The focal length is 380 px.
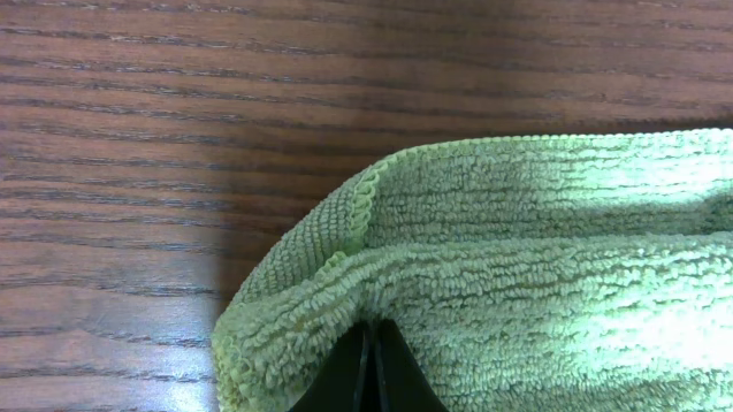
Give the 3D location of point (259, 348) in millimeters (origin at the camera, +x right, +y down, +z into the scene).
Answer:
(-22, 29, 76)

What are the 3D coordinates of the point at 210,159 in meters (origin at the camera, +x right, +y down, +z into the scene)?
(-0.038, -0.011, 0.091)

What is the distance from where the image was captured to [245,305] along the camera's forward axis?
0.272ft

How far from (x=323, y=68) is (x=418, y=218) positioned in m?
0.04

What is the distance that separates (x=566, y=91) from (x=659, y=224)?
4.3 centimetres

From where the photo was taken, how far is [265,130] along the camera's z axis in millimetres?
92

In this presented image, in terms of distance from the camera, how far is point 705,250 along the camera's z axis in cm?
9.1

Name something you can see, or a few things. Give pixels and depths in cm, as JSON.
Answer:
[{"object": "cloth", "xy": [494, 285], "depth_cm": 8.8}]

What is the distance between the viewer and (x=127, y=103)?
3.48 inches

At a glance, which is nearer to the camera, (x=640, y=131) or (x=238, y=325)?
(x=238, y=325)

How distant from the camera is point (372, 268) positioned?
3.31 inches

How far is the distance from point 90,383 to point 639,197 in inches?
5.80

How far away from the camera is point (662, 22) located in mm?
101

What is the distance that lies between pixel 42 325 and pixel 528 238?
0.12 meters

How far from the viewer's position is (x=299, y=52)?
92 mm

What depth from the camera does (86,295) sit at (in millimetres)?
90
